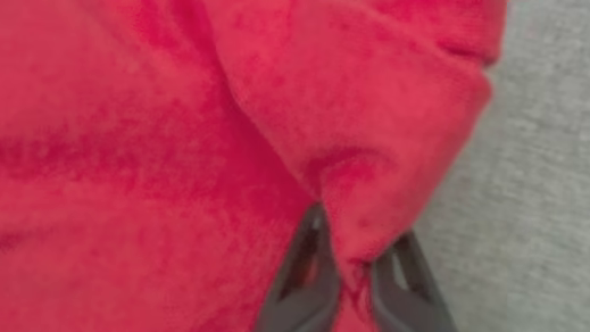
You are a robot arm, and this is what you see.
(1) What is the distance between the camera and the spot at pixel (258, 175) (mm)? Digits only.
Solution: 115
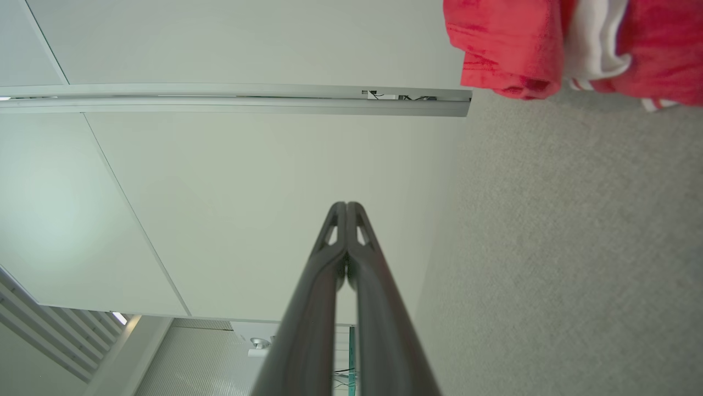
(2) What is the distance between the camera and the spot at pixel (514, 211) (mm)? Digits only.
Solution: 234
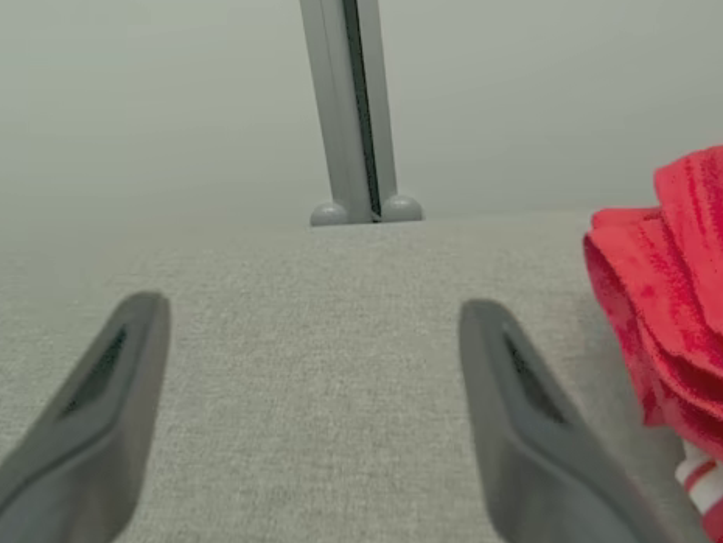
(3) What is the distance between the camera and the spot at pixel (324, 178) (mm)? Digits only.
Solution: 746
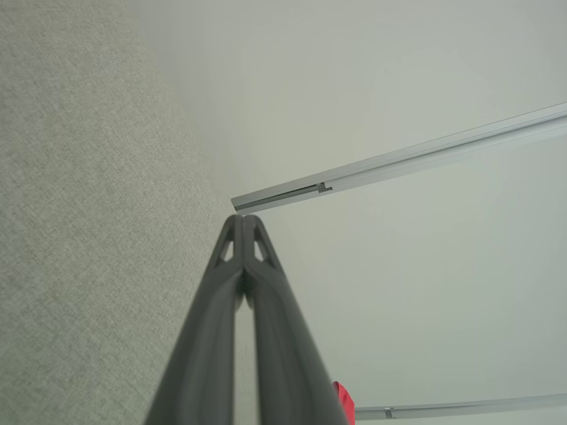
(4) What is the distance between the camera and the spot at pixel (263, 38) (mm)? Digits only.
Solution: 585
